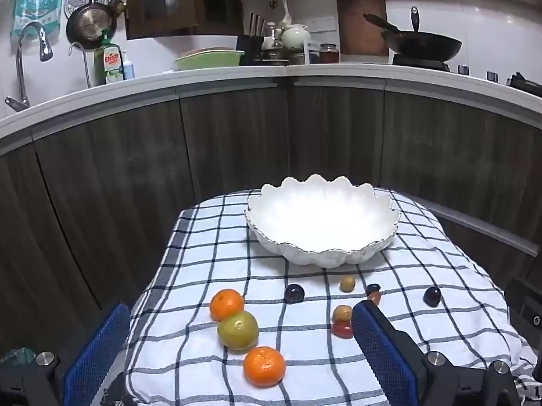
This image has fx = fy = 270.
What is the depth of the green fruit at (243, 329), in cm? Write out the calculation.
True span ~ 4.7 cm
Edge pixels: (220, 341), (257, 323)
Apparent span = sqrt((257 - 220)**2 + (341 - 323)**2) = 41 px
Distance from the camera = focal length * true span / apparent span = 270 * 4.7 / 41 = 31.0 cm
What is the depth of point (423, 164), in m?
0.637
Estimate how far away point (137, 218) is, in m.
0.704
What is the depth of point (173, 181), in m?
0.742
